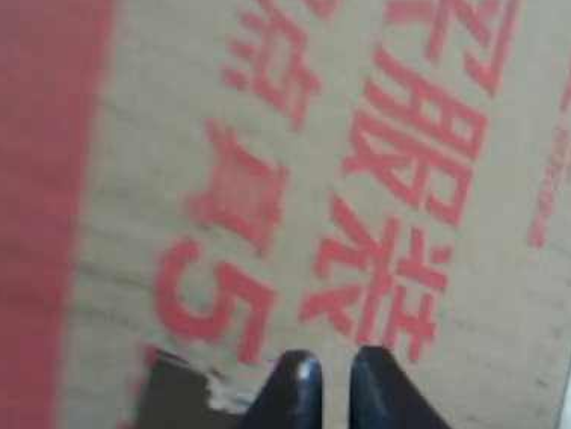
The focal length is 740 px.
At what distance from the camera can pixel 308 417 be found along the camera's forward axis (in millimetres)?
92

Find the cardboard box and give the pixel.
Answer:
(281,127)

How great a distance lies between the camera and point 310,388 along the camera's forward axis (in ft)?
0.330

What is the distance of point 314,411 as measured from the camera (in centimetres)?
9.5

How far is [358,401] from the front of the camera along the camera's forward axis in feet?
0.330

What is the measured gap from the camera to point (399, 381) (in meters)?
0.103
